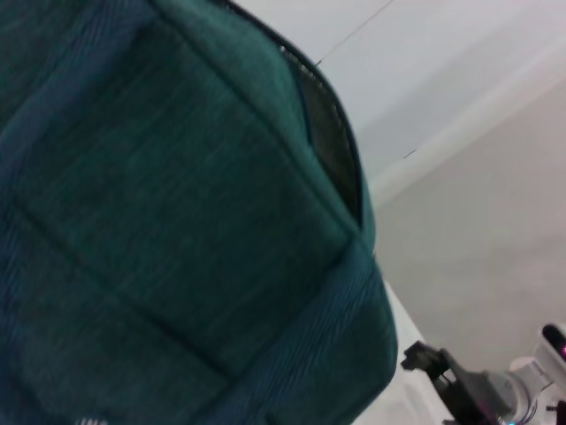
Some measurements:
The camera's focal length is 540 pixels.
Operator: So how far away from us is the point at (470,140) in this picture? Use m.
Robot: Around 1.54 meters.
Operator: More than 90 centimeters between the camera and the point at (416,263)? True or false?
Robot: True.
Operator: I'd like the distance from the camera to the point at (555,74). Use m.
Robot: Around 1.38 meters.
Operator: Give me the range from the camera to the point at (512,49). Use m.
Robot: Around 1.09 meters.
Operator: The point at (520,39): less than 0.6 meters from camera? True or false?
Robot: False.
